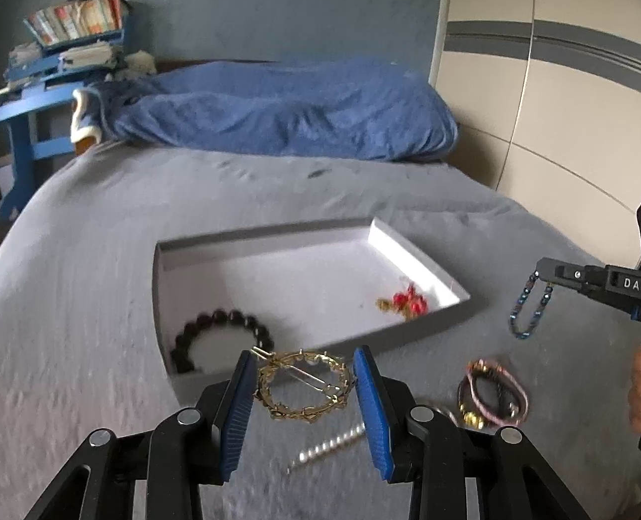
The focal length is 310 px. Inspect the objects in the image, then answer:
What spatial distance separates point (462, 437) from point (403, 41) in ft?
7.224

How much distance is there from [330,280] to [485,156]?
1.610 meters

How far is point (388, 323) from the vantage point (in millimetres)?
294

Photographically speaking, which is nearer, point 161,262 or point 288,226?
point 161,262

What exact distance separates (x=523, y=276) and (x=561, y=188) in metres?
1.053

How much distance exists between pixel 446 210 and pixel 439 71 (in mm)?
1721

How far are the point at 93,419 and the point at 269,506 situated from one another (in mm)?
140

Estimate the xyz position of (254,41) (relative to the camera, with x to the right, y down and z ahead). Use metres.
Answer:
(-0.349, -1.235, 1.378)

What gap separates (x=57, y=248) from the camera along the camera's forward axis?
0.311m

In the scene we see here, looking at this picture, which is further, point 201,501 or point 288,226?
point 288,226

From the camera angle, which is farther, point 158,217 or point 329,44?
point 329,44

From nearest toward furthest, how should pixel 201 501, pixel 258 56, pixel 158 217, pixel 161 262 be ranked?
pixel 201 501 < pixel 161 262 < pixel 158 217 < pixel 258 56

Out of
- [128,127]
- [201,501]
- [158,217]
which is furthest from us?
[128,127]

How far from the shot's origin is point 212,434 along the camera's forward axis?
2.68 inches

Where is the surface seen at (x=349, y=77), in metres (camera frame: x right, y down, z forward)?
(0.122, -0.743, 1.085)

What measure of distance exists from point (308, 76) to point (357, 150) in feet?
1.320

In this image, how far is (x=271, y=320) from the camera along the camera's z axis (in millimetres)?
277

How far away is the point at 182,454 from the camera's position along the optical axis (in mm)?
57

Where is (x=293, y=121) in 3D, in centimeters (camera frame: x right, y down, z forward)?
(-8.6, -46.0, 94.7)

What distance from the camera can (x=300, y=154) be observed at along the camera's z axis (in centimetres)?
96.8

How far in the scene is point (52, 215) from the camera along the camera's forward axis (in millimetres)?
373

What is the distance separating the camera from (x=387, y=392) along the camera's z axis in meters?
0.086

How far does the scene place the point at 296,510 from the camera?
0.136 metres
